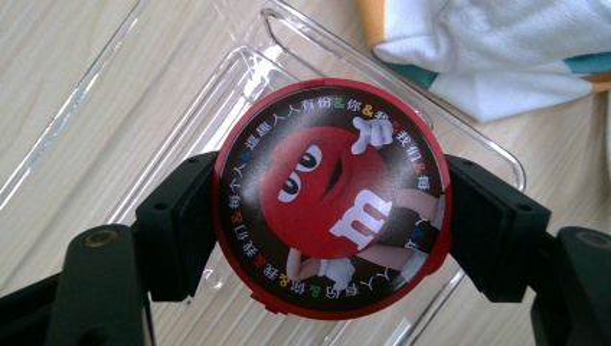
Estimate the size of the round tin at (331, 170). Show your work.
Actual span ≈ 5.8 cm
Endpoints: (331, 80), (331, 319)
Span in the image = 319 − 80 = 239 px
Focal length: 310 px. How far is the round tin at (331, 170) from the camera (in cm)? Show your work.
Distance = focal length × actual span / span in the image = 310 × 5.8 / 239 = 7.5 cm
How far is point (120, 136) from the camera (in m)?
0.202
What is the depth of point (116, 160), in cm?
20.1
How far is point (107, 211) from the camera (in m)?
0.199
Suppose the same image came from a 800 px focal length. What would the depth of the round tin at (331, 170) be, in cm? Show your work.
Distance = focal length × actual span / span in the image = 800 × 5.8 / 239 = 19.4 cm
